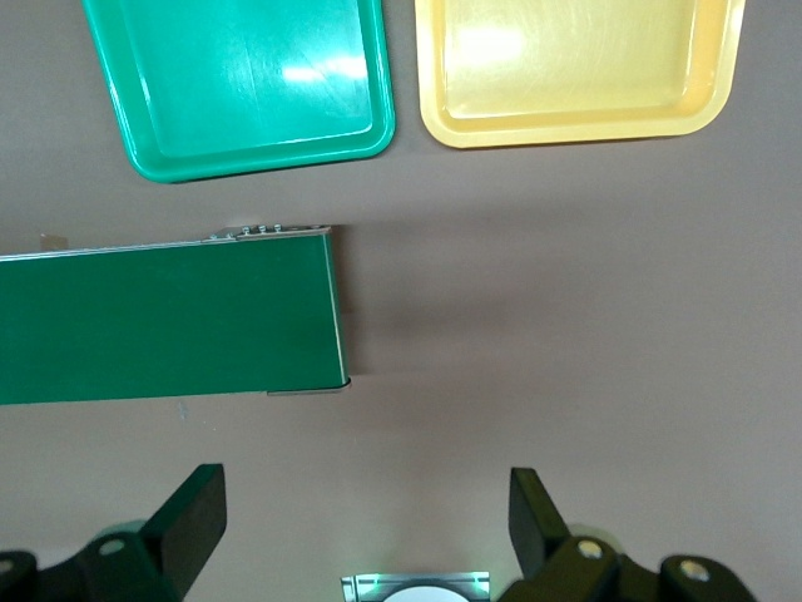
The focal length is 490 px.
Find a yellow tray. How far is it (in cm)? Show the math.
Position in the image: (575, 63)
Edges: (419, 74), (733, 74)
Span in pixels = 733 - 419 = 314 px
Real span: about 27.0 cm
Depth = focal length * real span / span in pixels = 490 * 27.0 / 314 = 42.1 cm
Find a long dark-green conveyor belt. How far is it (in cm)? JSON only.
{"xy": [163, 321], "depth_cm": 45.3}
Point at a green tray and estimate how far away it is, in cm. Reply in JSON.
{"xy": [246, 80], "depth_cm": 44.6}
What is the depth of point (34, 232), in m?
0.504
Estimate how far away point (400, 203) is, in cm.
47.9
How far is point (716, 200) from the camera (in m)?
0.465
